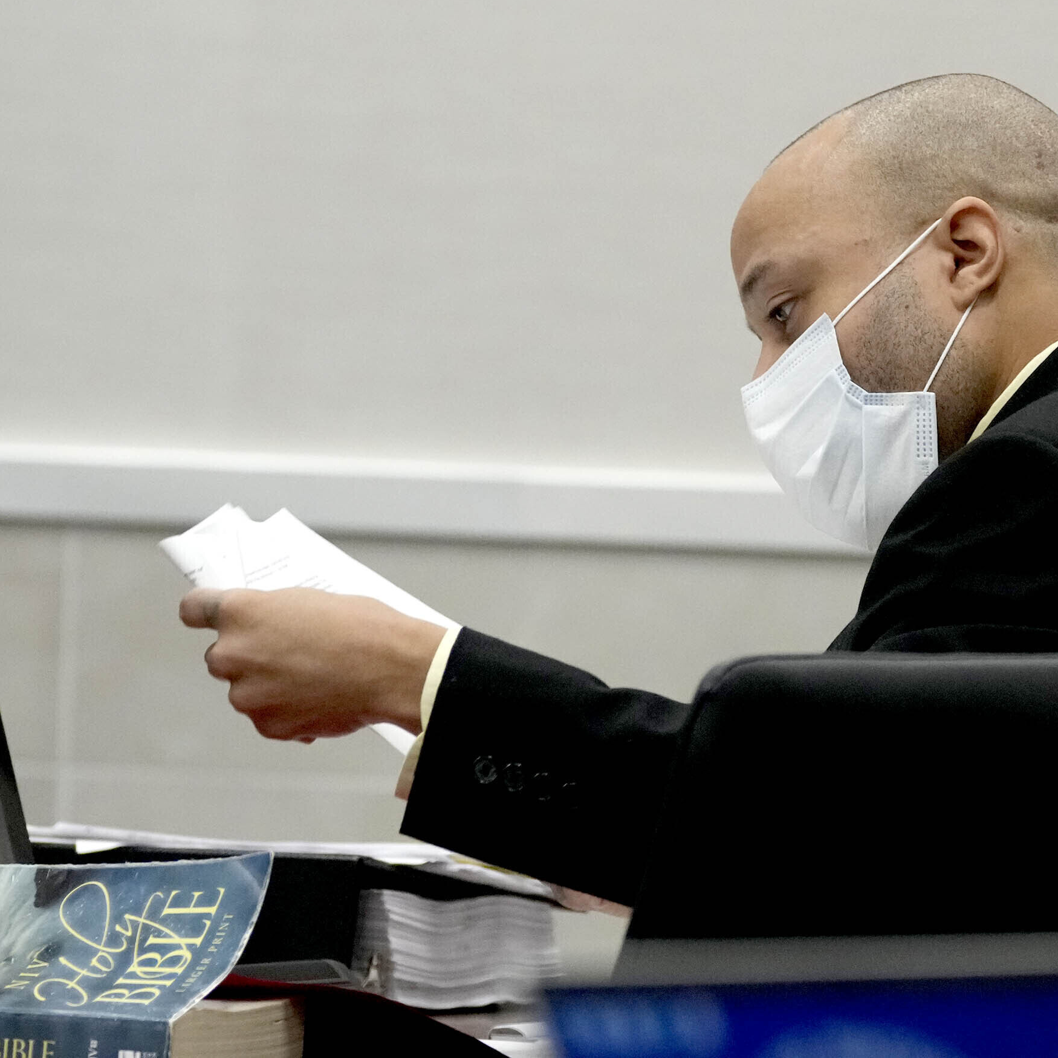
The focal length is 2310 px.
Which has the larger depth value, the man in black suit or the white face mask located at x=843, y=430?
the white face mask

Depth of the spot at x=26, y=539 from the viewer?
1.75m

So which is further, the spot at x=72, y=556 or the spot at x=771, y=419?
the spot at x=72, y=556

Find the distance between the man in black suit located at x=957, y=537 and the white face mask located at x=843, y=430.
0.32m

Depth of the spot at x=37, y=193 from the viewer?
1.77m

